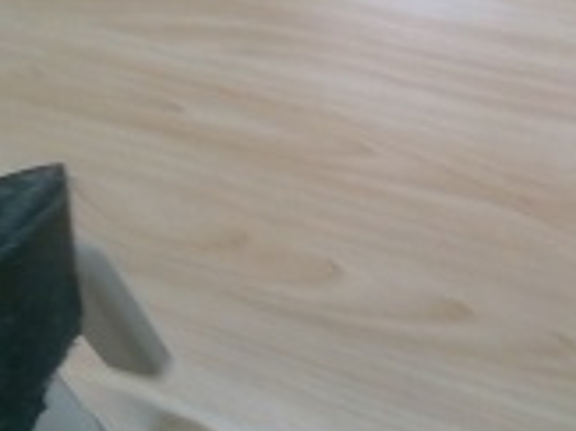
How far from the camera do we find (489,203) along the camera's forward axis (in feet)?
0.95

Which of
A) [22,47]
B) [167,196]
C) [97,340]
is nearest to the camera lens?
[97,340]

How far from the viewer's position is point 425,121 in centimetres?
33.0

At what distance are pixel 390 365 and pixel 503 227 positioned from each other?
0.233ft

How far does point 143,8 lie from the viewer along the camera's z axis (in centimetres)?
44.2

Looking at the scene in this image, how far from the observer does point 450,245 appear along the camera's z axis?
28.0cm

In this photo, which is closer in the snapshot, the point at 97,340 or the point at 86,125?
the point at 97,340

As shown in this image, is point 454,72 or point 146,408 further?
point 454,72

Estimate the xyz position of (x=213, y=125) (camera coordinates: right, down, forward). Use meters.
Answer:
(-0.033, -0.042, 0.355)

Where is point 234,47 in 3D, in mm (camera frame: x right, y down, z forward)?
(-27, -88, 398)

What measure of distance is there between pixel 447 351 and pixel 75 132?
21.0cm

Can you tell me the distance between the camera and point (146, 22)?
0.43 metres

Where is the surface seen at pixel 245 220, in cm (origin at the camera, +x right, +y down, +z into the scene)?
(-1.6, 0.2, 30.8)

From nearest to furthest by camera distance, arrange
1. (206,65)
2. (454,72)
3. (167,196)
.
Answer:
(167,196) → (454,72) → (206,65)

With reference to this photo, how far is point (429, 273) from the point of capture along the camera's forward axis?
274 mm

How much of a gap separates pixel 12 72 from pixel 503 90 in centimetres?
25.7

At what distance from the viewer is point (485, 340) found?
0.820ft

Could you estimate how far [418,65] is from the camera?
0.36 metres

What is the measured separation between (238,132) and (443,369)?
0.15 metres

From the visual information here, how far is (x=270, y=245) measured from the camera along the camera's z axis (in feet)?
0.97

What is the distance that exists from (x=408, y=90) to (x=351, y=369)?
14.7 centimetres

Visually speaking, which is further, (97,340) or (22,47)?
(22,47)

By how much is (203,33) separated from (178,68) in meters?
0.03
